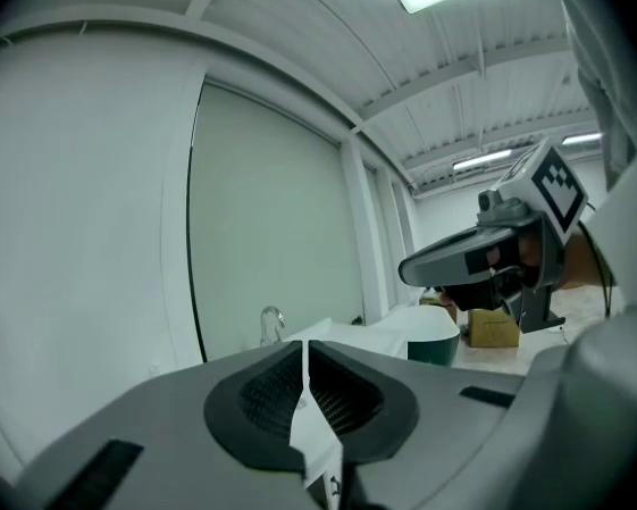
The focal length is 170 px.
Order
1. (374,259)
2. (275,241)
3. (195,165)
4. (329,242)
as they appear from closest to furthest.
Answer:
(195,165) < (275,241) < (329,242) < (374,259)

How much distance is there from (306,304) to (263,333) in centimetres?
48.9

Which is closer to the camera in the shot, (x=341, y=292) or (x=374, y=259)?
(x=341, y=292)

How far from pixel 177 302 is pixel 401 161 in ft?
12.241

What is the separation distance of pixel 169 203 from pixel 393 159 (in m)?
3.031

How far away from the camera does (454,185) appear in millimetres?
3329

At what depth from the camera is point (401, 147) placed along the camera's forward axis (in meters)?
2.450

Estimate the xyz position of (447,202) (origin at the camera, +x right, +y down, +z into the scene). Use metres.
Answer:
(3.198, -1.296, 3.637)

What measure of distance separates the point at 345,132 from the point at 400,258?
6.222ft

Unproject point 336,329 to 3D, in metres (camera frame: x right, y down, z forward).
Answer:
(0.110, 0.440, 0.953)

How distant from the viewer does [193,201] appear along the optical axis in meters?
0.672

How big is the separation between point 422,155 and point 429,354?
127.92 inches

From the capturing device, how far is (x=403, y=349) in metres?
0.674

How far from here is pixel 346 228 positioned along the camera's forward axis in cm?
168.0

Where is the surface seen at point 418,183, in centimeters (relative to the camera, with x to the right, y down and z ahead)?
(248.7, -177.6, 380.5)

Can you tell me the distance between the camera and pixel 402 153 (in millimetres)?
2638

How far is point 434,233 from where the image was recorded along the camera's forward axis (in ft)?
12.755

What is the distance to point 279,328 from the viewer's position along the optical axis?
0.927 meters

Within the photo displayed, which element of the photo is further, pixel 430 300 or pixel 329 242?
pixel 430 300

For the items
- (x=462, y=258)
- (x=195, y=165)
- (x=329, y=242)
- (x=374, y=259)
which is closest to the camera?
(x=462, y=258)

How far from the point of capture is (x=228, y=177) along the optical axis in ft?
2.708

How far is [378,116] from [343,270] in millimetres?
1750

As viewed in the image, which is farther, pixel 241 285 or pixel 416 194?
pixel 416 194
